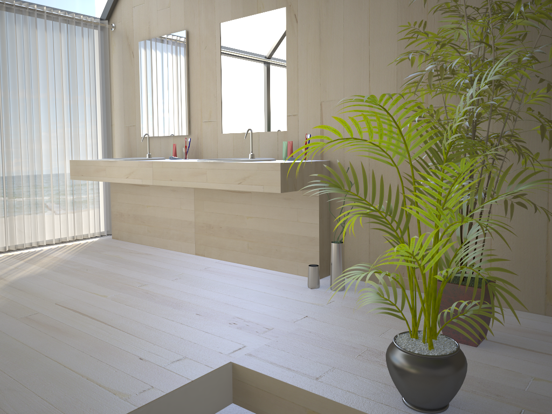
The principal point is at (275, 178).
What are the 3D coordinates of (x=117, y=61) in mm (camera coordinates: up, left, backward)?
(1141, 1545, -4646)

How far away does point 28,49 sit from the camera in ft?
13.2

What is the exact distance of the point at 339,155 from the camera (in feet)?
10.2

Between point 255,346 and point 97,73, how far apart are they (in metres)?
3.44

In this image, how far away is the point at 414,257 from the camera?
1414 mm

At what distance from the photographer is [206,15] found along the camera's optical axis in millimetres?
3832

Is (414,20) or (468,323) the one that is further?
(414,20)

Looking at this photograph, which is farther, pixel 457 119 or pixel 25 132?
pixel 25 132

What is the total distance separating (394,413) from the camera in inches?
60.5

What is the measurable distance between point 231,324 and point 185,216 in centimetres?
172

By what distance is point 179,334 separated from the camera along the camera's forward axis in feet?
7.26

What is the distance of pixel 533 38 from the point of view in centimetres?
238

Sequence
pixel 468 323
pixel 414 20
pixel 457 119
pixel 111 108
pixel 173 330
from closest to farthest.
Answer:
pixel 457 119 < pixel 468 323 < pixel 173 330 < pixel 414 20 < pixel 111 108

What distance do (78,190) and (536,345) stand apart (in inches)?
151

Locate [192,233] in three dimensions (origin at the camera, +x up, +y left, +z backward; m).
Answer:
(-0.45, 0.68, -3.88)

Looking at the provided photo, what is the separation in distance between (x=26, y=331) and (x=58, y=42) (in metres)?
2.87

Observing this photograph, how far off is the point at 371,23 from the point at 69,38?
2882 millimetres

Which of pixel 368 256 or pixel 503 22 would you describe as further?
pixel 368 256

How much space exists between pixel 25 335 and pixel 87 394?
749 mm

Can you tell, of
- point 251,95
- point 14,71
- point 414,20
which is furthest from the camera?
point 14,71

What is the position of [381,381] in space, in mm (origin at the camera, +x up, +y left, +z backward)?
(-745, -386, -1746)

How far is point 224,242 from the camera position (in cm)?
365

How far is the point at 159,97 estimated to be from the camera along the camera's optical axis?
4231 mm
